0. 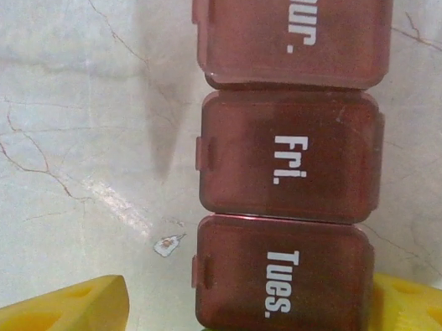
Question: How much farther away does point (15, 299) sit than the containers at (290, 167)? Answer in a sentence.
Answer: Seen from the camera, point (15, 299) lies further off than the containers at (290, 167) by about 0.047 m.

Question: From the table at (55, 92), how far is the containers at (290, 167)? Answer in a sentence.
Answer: The distance of the table at (55, 92) from the containers at (290, 167) is about 0.084 m.

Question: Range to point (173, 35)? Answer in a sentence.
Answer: Point (173, 35) is at a depth of 0.099 m.

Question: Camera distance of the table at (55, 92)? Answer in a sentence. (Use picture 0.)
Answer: The estimated depth of the table at (55, 92) from the camera is 0.110 m.

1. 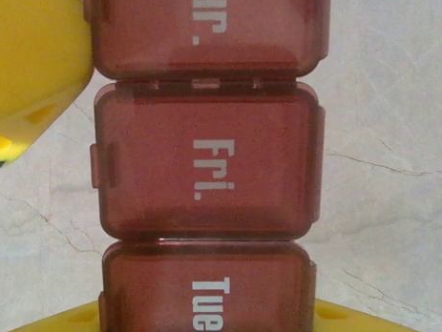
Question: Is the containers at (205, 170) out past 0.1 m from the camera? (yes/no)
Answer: no

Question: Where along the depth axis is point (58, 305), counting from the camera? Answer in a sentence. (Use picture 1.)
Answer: From where the picture was taken, point (58, 305) is about 0.209 m away.

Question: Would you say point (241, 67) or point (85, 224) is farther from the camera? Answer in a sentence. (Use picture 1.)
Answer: Between point (241, 67) and point (85, 224), the one lying at greater depth is point (85, 224).

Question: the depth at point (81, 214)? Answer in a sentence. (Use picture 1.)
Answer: Looking through the camera, point (81, 214) is about 0.213 m away.

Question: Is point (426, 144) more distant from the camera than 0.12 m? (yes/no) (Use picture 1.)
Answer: yes

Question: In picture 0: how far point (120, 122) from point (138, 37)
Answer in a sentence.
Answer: The 3D distance between point (120, 122) and point (138, 37) comes to 0.027 m.

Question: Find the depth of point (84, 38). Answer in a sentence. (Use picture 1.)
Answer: Relative to the camera, point (84, 38) sits at a depth of 0.066 m.

